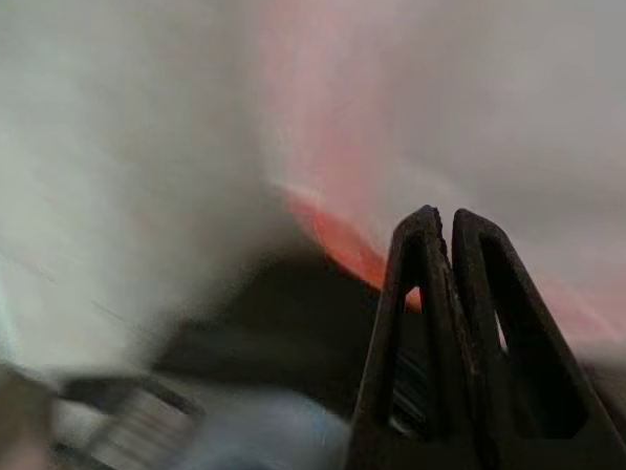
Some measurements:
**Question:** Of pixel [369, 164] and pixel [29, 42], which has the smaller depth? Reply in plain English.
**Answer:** From the camera's viewpoint, the closer of pixel [369, 164] and pixel [29, 42] is pixel [369, 164].

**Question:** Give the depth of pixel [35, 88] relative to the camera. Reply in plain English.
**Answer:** Pixel [35, 88] lies at roughly 0.720 meters from the camera.

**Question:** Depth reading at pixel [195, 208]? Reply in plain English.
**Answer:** Pixel [195, 208] lies at roughly 0.702 meters from the camera.

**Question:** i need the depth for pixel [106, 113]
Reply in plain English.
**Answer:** As far as I can tell, pixel [106, 113] is 0.691 meters from the camera.

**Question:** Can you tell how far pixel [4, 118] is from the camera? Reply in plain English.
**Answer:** From the lens, pixel [4, 118] is about 0.770 meters away.

